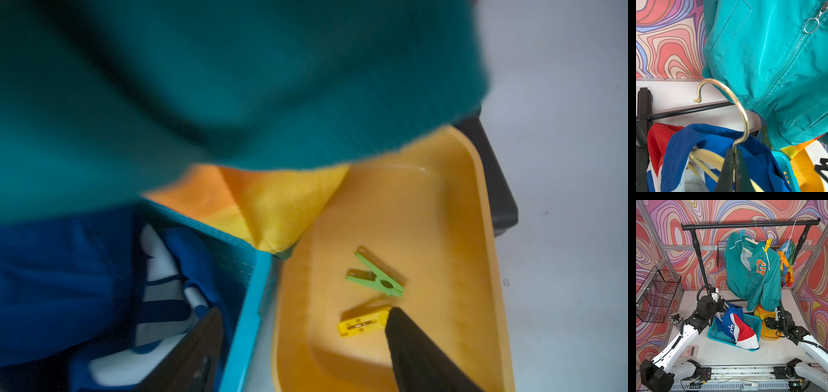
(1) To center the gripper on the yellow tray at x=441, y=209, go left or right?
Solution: right
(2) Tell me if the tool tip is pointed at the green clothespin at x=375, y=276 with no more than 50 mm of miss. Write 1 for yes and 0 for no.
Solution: 0
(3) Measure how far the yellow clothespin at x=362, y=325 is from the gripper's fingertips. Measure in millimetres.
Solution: approximately 152 mm
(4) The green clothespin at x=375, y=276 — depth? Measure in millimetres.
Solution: approximately 230 mm
